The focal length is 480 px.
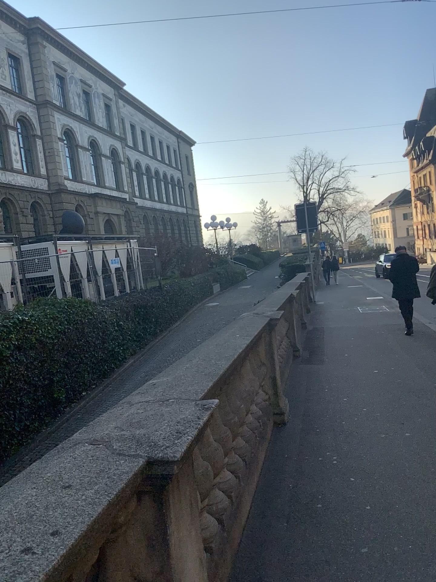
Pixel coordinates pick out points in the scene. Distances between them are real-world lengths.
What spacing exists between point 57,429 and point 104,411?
189 mm

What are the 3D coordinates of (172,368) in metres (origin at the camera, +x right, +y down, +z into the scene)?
(-0.21, 0.40, 2.32)

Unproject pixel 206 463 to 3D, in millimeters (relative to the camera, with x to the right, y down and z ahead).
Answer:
(-44, 754, 2029)

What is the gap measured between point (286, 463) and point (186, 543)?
85.9 inches

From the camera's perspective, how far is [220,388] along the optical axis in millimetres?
2691

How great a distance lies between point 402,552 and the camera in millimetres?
2533

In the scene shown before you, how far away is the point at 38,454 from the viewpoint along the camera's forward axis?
4.54 ft

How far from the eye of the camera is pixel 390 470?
3443 mm

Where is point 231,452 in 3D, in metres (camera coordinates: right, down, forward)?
(0.09, 1.01, 2.91)

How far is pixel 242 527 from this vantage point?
2.79m

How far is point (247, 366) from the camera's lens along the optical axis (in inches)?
150

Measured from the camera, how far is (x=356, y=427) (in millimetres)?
4320

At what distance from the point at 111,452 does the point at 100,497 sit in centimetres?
25

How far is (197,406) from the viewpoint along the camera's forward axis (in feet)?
5.81

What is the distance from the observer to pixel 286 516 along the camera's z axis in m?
2.93
